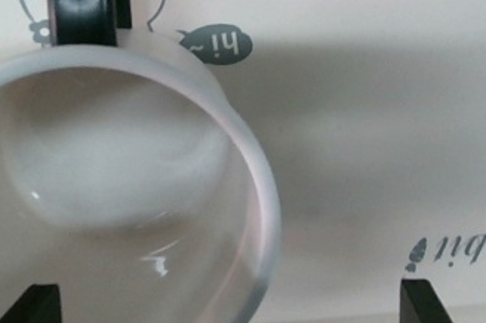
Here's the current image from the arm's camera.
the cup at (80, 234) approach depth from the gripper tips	6 centimetres
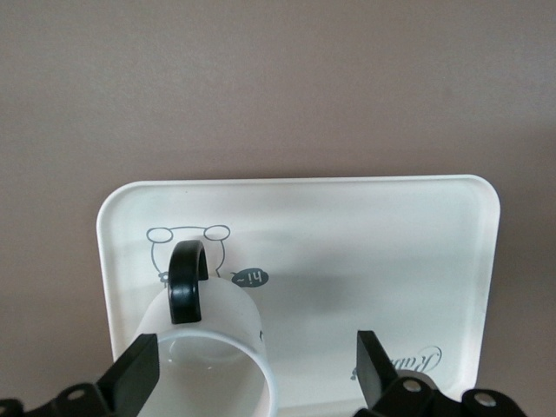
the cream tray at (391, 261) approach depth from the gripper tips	11 centimetres
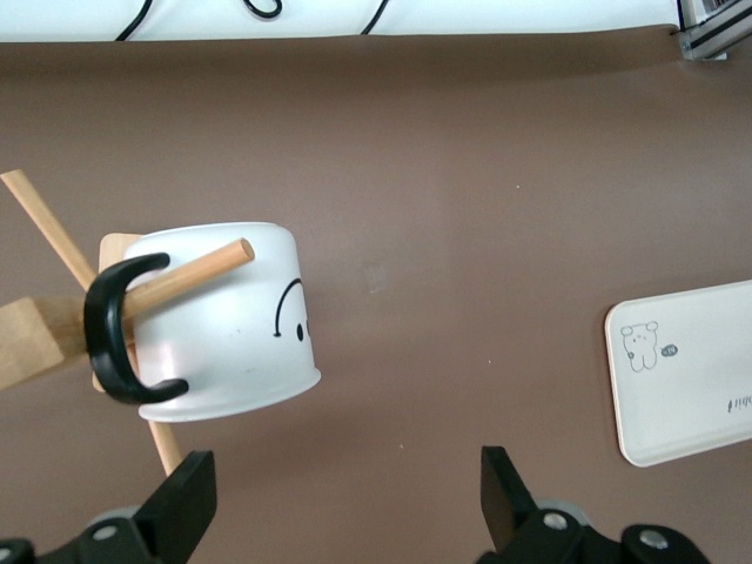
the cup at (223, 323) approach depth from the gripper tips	4 centimetres
